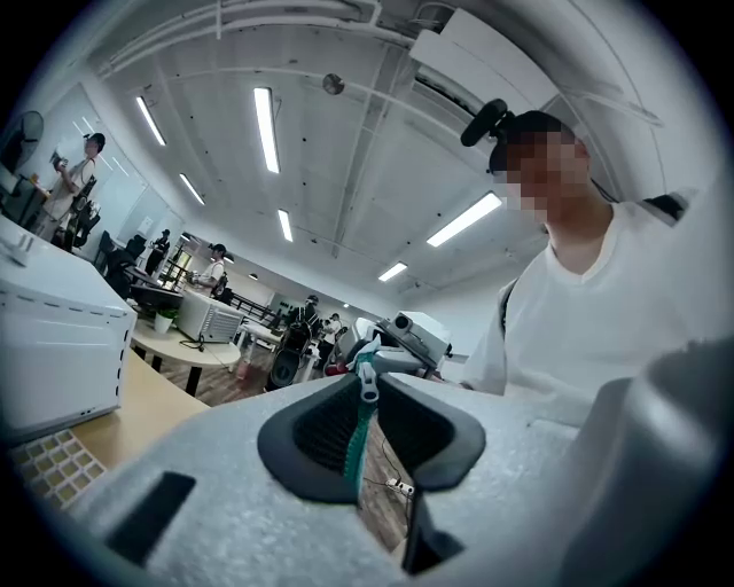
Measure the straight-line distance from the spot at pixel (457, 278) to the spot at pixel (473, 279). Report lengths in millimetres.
Between the spot at pixel (457, 278) and the spot at pixel (473, 279), the distance is 435 millimetres.
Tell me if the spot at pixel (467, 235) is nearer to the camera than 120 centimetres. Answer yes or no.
No
